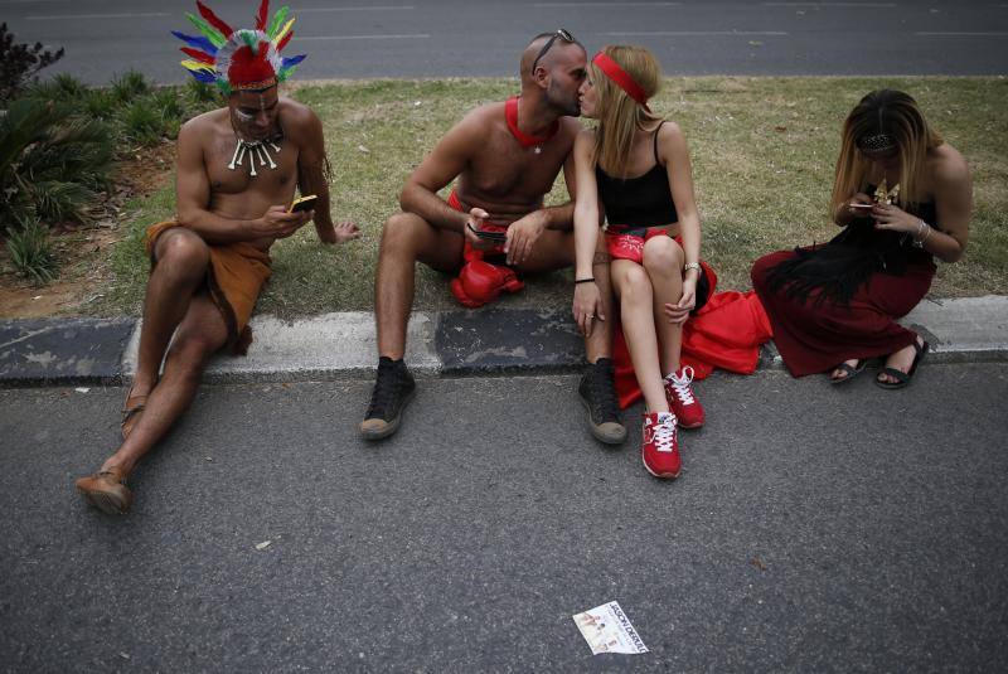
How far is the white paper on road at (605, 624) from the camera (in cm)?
210.9
